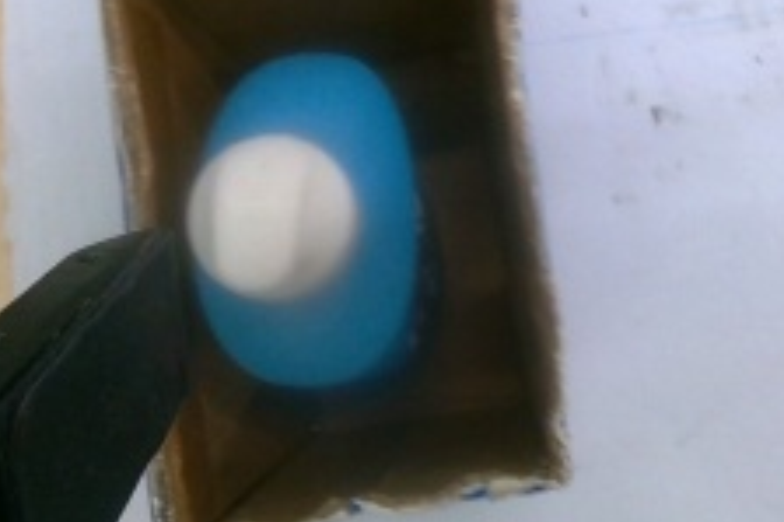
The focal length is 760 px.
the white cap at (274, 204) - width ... 1.3 inches
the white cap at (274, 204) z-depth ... 5.5 inches
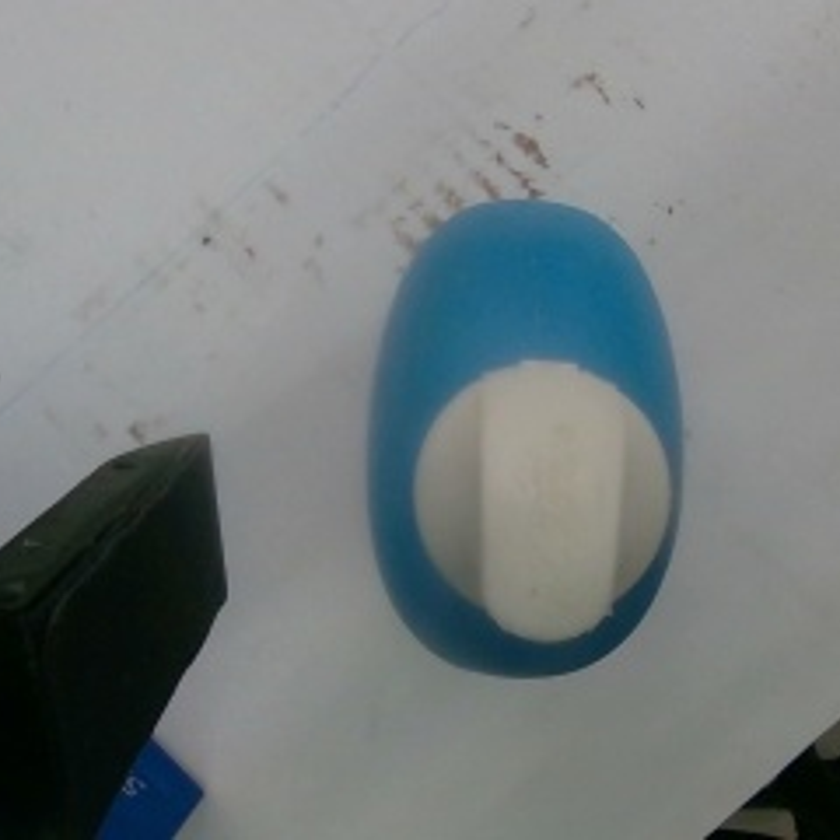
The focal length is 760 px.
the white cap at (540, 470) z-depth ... 3.5 inches
